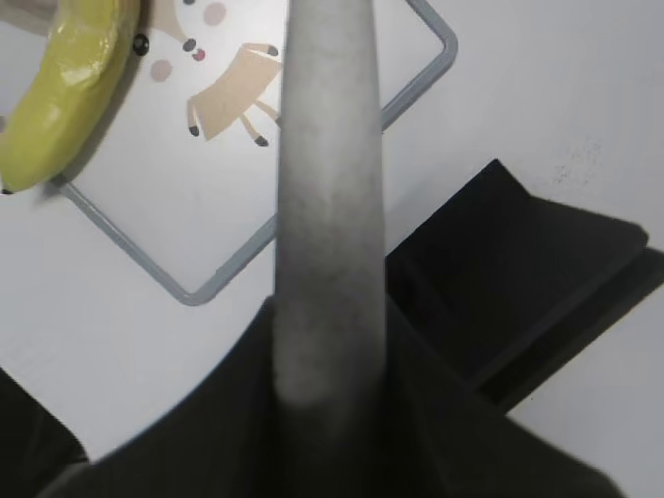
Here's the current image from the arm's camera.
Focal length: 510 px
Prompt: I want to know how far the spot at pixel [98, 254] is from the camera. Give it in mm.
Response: Approx. 320 mm

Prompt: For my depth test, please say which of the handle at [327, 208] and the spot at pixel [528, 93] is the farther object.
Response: The spot at pixel [528, 93]

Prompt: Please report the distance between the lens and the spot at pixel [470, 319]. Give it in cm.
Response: Approx. 22.8 cm

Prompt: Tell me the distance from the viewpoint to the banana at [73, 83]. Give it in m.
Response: Approx. 0.265 m

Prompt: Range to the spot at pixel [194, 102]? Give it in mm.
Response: Approx. 293 mm

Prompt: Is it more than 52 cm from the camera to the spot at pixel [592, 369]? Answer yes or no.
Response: No

